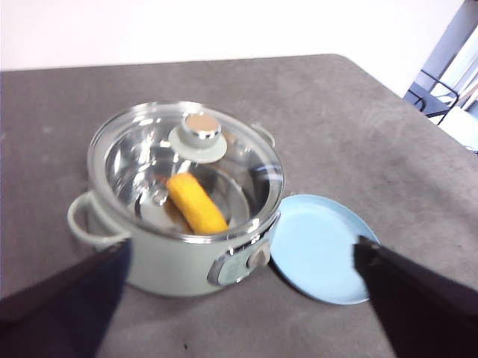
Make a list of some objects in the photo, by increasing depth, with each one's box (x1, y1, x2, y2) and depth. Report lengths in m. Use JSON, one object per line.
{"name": "yellow corn cob", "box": [167, 173, 228, 234], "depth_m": 0.438}
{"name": "white electric pot", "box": [67, 102, 284, 296], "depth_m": 0.476}
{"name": "glass pot lid", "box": [88, 102, 284, 242], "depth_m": 0.477}
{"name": "light blue plate", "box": [271, 195, 379, 304], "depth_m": 0.556}

